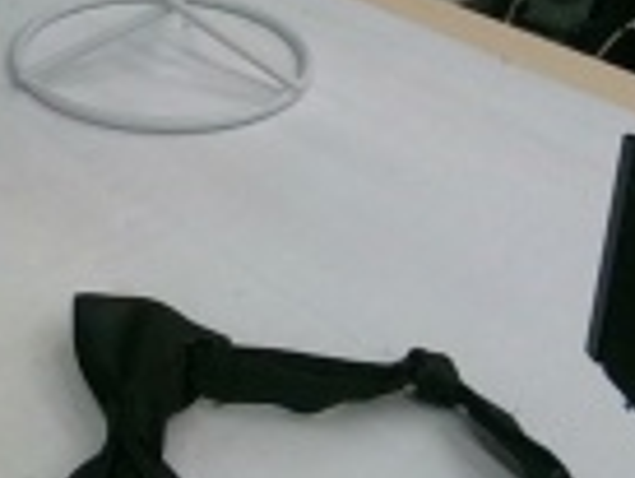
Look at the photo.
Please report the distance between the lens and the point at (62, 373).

11.4 inches.

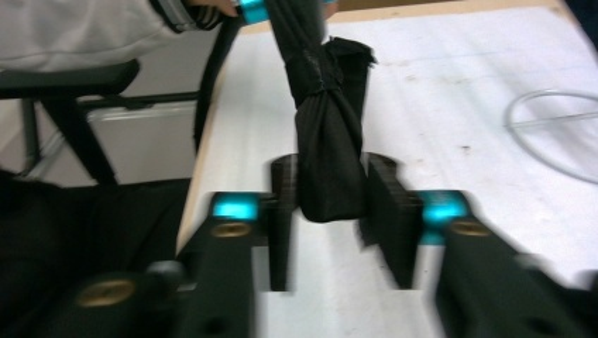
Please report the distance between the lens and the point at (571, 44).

16.1 inches.

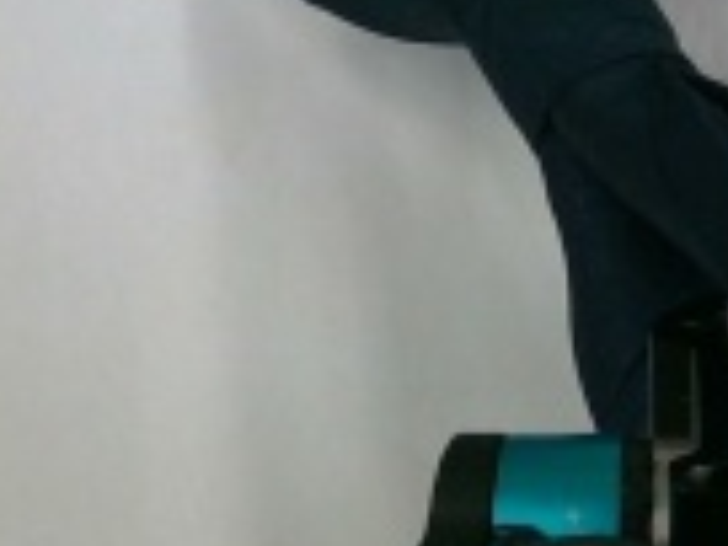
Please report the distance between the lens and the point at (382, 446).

6.0 inches.

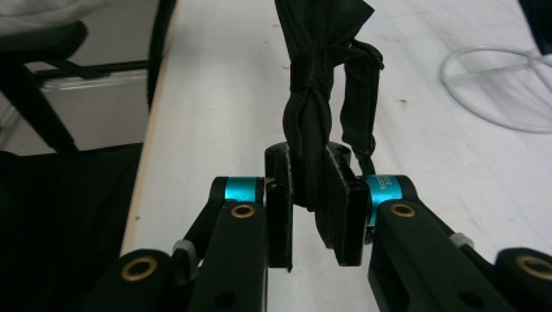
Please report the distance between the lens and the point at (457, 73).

12.4 inches.

